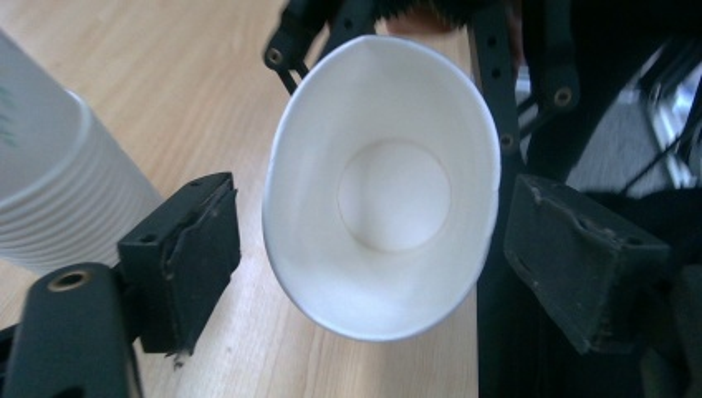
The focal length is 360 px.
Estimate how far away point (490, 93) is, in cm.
12.7
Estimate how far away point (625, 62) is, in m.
0.320
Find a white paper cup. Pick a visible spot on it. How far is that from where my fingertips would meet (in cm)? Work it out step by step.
Where the fingertips would meet: pixel (381, 223), depth ≈ 11.4 cm
White paper cup: pixel (383, 179), depth ≈ 12.9 cm
Ahead = object depth - fingertip depth = 12.9 - 11.4 = 1.5 cm
Right of the fingertips ≈ 0.2 cm
Down from the fingertips ≈ -1.4 cm
Total distance = √(ahead² + right² + down²) = √(1.5² + 0.2² + (-1.4)²) = 2.1 cm
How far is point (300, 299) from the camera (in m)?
0.108
